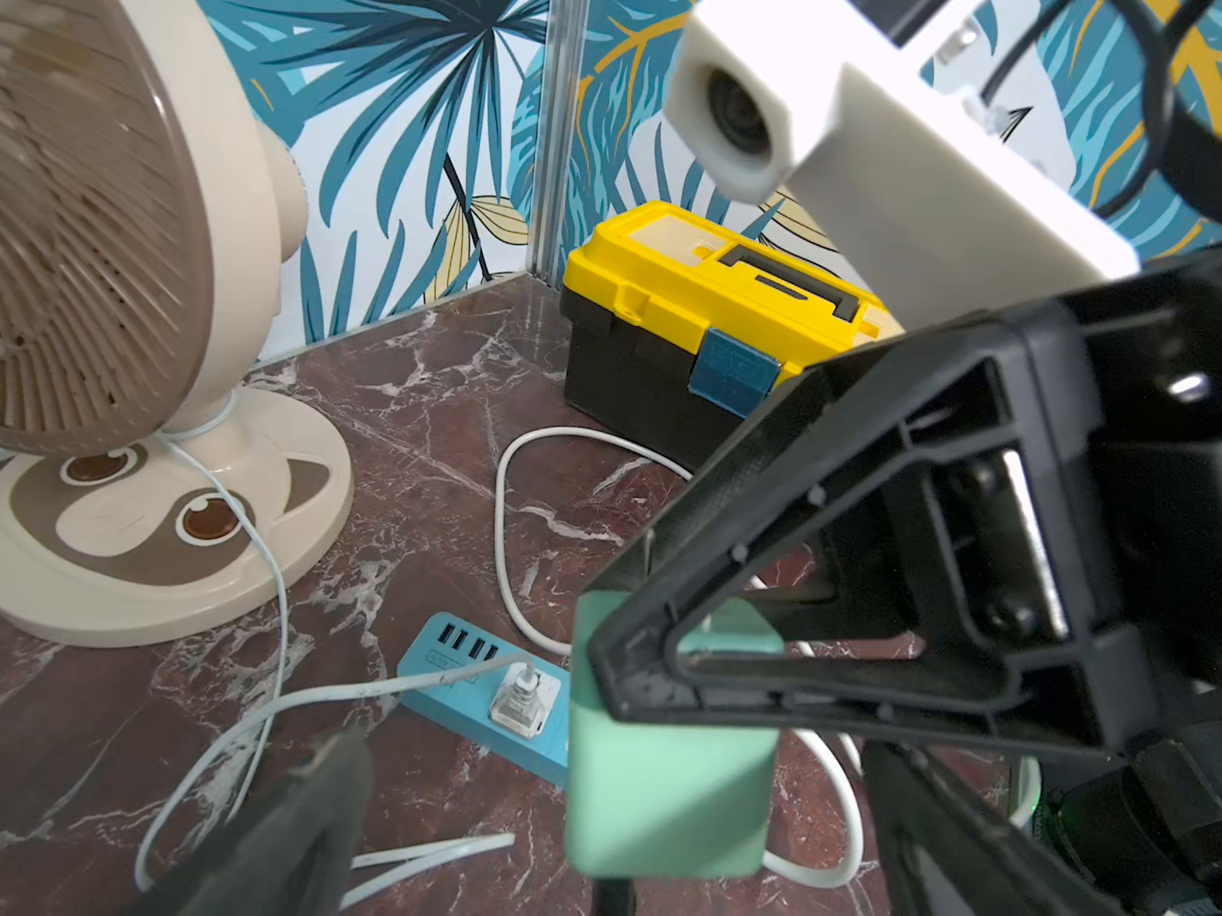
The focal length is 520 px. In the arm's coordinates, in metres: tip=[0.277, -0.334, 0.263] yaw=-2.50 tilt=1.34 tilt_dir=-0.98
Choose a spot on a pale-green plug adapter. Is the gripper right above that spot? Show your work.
Pale-green plug adapter: at (662, 782)
Going straight down, the gripper lands at: (614, 745)
Error right in the picture ≈ 0.010 m
Error up in the picture ≈ -0.004 m
Picture right, in the arm's axes = (cos(yaw), sin(yaw)) = (cos(-2.50), sin(-2.50)) = (-0.801, -0.598)
Picture up, in the arm's axes = (-sin(yaw), cos(yaw)) = (0.598, -0.801)
Move = error right × picture right + error up × picture up = 0.010 × (-0.801, -0.598) + (-0.004) × (0.598, -0.801) = (-0.010, -0.003) m
Target = tip + move = (0.277, -0.334) + (-0.010, -0.003) = (0.267, -0.337) m
Length of the move = √((-0.010)² + (-0.003)²) = 0.010 m
Lined up (within 0.02 m)? 0.010 < 0.02, so yes
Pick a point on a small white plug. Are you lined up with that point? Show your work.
Small white plug: at (518, 700)
Going straight down, the gripper lands at: (614, 745)
Error right in the picture ≈ -0.008 m
Error up in the picture ≈ 0.107 m
Picture right, in the arm's axes = (cos(yaw), sin(yaw)) = (cos(-2.50), sin(-2.50)) = (-0.801, -0.598)
Picture up, in the arm's axes = (-sin(yaw), cos(yaw)) = (0.598, -0.801)
Move = error right × picture right + error up × picture up = -0.008 × (-0.801, -0.598) + 0.107 × (0.598, -0.801) = (0.070, -0.081) m
Target = tip + move = (0.277, -0.334) + (0.070, -0.081) = (0.347, -0.415) m
Length of the move = √(0.070² + (-0.081)²) = 0.107 m
Lined up (within 0.02 m)? 0.107 ≥ 0.02, so no
